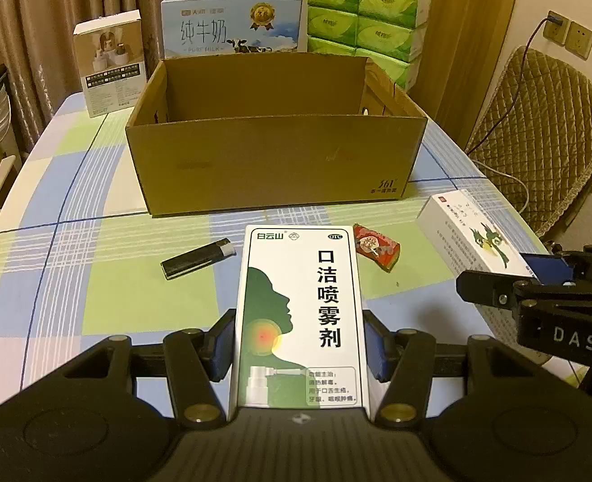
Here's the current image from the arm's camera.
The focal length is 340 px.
Between the green spray box located at [301, 309] and the open carton located at [274, 164], what's closest to the camera?
Answer:
the green spray box
What's the distance from my viewpoint to the desk located at [84, 290]? Roughly is fine.
Answer:
31 centimeters
Between the point at [478, 259] and the point at [312, 10], which is at greater depth?
Answer:
the point at [312, 10]
How far do you reckon the point at [478, 259] is from the point at [234, 134]? Roughly is fine.
Answer:
25 centimeters
Checking: how far is the point at [234, 134] from my camera right now? Roughly is fine.
Answer:
32 centimeters
Can you estimate how far the open carton located at [274, 164] is from the green spray box located at [301, 309]? Roughly is fine.
Answer:
25 centimeters
farther from camera: the point at [57, 185] or the point at [210, 296]?
Answer:
the point at [57, 185]
What's the z-distance of the point at [531, 430] from the camera? Roughly is fine.
Answer:
5 centimeters
